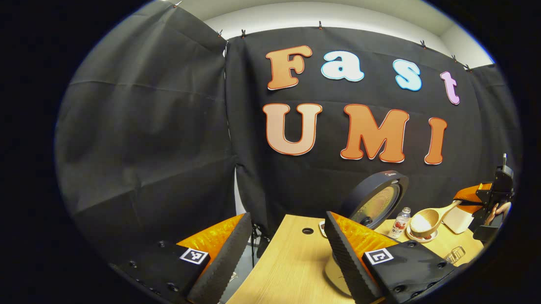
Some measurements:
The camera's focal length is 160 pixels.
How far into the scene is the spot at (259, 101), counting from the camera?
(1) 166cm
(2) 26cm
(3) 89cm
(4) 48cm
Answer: (3)
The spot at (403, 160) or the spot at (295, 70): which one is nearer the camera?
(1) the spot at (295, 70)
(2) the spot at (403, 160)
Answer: (2)
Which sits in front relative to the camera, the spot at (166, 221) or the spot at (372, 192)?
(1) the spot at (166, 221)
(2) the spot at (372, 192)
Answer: (2)
